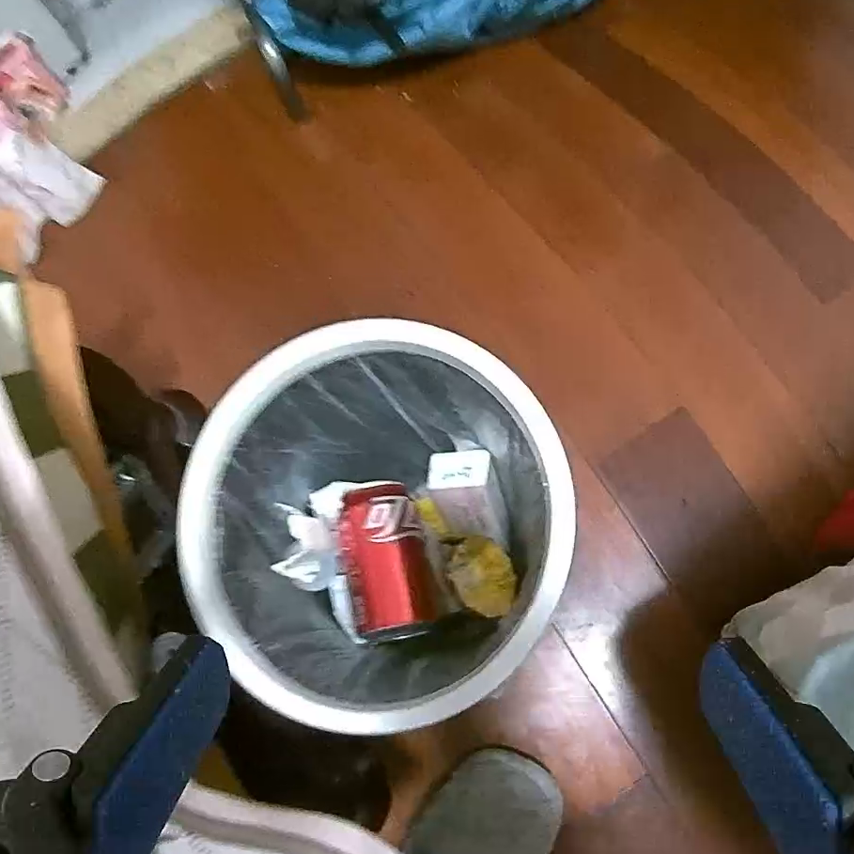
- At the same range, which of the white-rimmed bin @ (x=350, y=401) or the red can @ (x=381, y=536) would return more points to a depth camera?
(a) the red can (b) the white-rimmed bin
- b
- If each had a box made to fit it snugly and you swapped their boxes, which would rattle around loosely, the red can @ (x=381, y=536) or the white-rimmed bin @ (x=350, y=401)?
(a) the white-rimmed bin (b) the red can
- b
